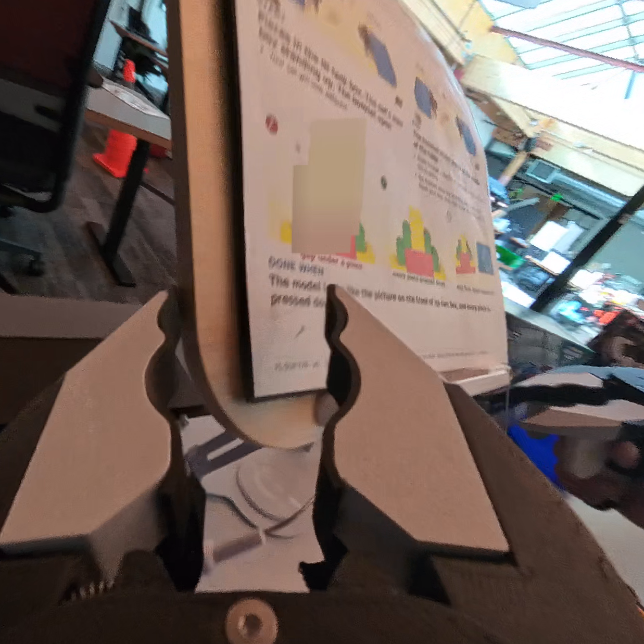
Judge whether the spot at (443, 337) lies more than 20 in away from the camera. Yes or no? no
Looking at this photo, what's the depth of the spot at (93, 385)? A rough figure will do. 0.08 m
